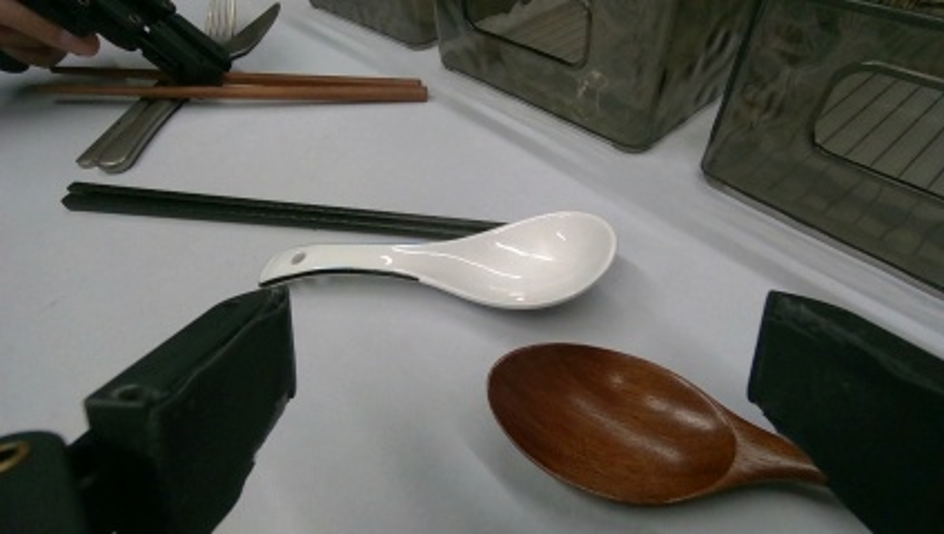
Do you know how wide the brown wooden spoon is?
~36 mm
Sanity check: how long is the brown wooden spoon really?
~76 mm
